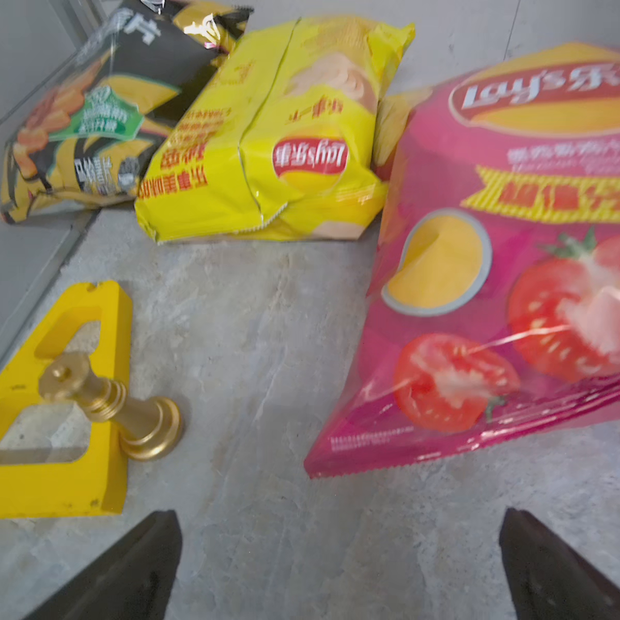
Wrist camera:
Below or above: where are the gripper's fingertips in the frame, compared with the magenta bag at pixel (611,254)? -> below
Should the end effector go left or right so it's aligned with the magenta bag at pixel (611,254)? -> right
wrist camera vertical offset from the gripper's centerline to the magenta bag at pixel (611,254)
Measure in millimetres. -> 59 mm up
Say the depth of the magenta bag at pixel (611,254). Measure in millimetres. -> 100 mm
